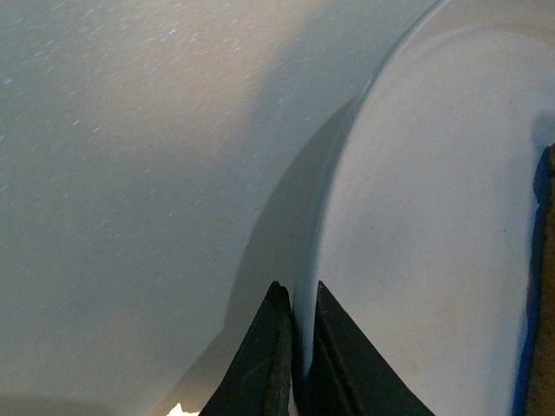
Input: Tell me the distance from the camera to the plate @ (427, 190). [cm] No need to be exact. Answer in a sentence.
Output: As far as I can tell, the plate @ (427, 190) is 12 cm from the camera.
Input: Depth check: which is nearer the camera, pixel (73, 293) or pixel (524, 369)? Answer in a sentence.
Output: Between pixel (73, 293) and pixel (524, 369), the one closer to the camera is pixel (73, 293).
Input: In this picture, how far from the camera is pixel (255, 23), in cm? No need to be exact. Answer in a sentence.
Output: Pixel (255, 23) is at a depth of 11 cm.
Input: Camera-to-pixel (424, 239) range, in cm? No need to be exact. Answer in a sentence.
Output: The image puts pixel (424, 239) at a depth of 12 cm.
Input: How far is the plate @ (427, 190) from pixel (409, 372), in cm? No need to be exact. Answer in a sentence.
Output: The straight-line distance between the plate @ (427, 190) and pixel (409, 372) is 5 cm.
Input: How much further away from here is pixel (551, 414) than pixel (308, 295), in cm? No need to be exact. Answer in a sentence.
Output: The distance from the camera to pixel (551, 414) minus the distance to pixel (308, 295) comes out to 4 cm.
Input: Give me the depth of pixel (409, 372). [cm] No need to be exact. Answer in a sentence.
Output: The camera depth at pixel (409, 372) is 12 cm.
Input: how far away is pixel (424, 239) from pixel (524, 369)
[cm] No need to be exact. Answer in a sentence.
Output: A string stretched from pixel (524, 369) to pixel (424, 239) would measure 6 cm.
